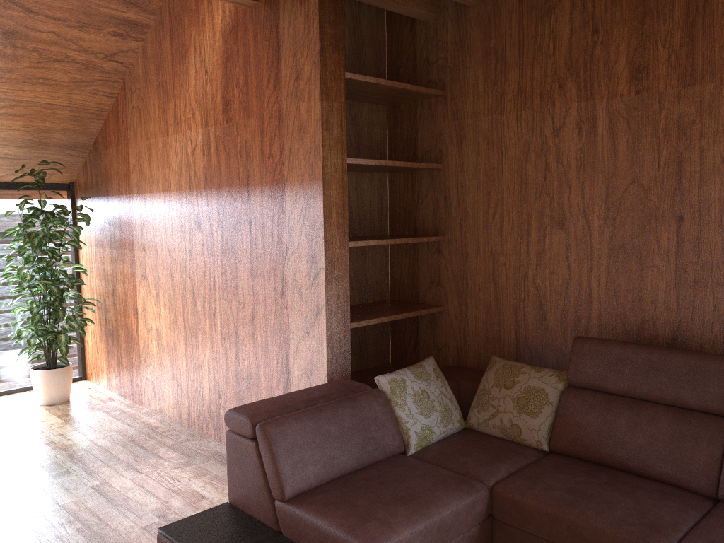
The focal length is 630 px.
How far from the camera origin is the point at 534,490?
2205 mm

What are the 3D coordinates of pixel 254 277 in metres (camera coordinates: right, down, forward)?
(-0.60, 0.01, 3.18)

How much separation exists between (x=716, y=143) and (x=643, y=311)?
2.35ft

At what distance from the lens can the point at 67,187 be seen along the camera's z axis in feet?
15.8

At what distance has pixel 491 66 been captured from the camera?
3.06 m

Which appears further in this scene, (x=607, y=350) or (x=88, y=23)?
(x=88, y=23)

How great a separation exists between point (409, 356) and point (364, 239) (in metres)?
0.87

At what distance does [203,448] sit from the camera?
11.4 ft

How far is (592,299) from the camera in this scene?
2783 mm

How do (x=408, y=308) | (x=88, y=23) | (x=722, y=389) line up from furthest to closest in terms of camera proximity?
(x=88, y=23), (x=408, y=308), (x=722, y=389)

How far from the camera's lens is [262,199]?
3075 mm

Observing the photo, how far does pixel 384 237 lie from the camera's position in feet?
10.9

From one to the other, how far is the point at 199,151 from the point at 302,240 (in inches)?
40.2

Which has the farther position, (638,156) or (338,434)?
(638,156)

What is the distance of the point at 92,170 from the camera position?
4565mm

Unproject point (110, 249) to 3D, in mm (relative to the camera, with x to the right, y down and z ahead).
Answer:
(-1858, -179, 4452)

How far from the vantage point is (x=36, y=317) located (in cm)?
428

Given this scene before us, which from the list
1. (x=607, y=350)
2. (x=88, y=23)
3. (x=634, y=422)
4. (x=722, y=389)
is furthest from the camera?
(x=88, y=23)

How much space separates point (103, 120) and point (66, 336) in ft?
4.92

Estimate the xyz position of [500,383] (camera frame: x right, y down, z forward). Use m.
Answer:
(0.57, 0.48, 2.77)

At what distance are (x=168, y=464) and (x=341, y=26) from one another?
7.67 ft

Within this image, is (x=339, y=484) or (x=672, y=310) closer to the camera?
(x=339, y=484)

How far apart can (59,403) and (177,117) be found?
222 centimetres
